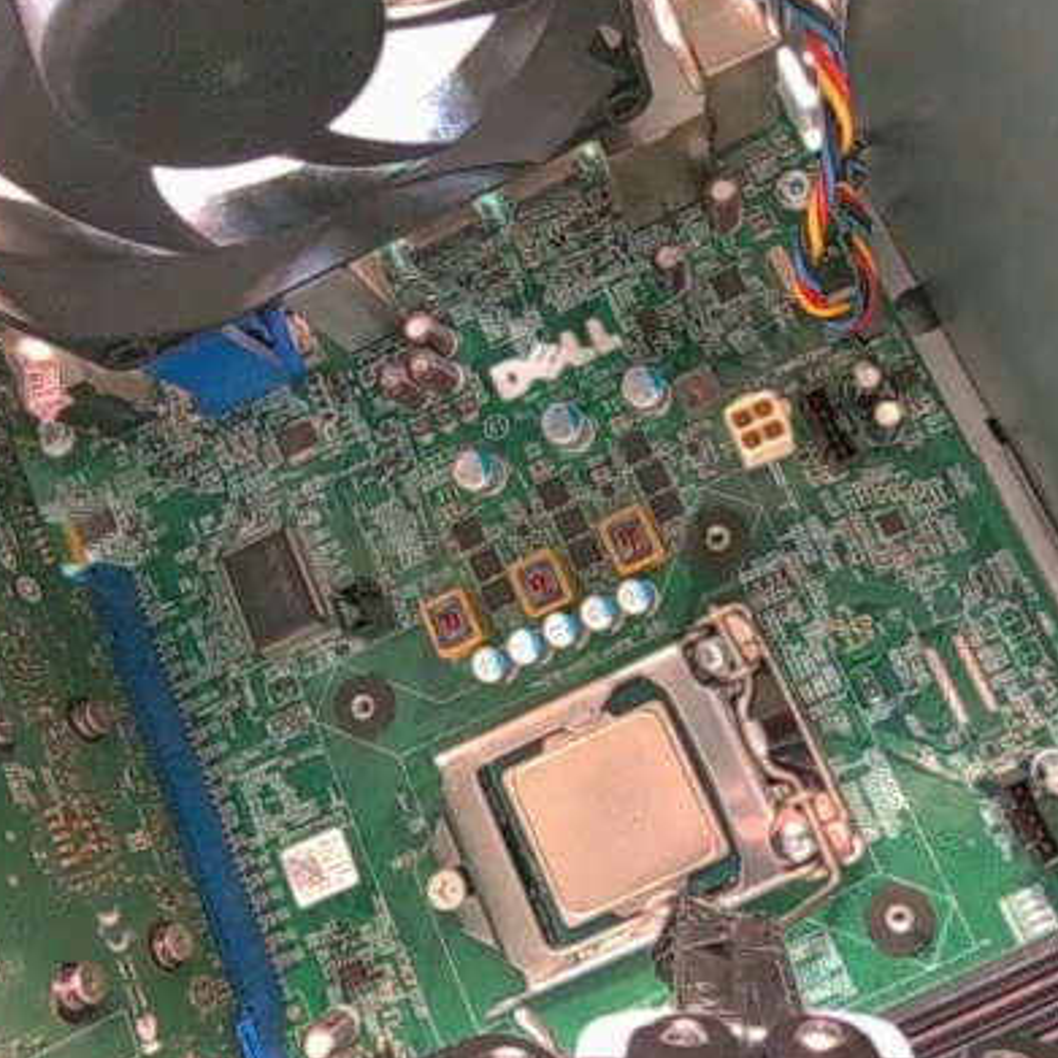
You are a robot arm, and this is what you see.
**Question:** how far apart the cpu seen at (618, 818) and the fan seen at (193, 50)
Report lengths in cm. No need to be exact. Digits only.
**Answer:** 14

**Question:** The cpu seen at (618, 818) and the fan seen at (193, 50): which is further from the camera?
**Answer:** cpu

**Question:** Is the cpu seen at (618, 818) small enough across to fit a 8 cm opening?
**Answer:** Yep.

